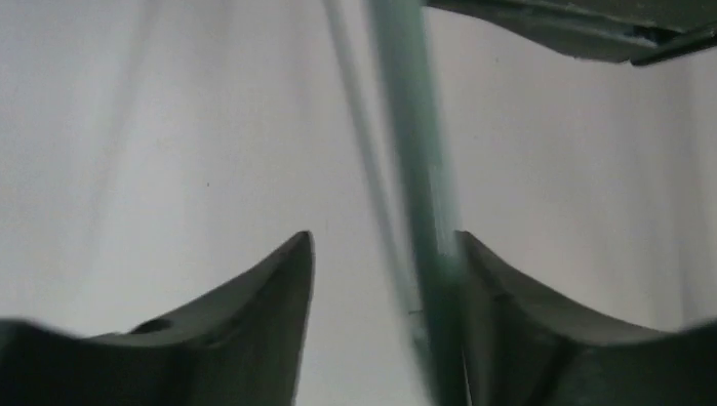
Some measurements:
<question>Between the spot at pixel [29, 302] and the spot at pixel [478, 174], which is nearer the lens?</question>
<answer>The spot at pixel [29, 302].</answer>
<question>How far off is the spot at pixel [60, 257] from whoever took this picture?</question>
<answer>21.4 cm.</answer>
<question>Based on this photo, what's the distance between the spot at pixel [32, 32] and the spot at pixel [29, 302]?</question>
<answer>12.4 cm.</answer>
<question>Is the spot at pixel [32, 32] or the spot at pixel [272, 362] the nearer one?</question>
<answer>The spot at pixel [272, 362].</answer>
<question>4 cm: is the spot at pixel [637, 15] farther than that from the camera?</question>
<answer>Yes.</answer>
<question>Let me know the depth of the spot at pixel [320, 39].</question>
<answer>27.0 cm.</answer>
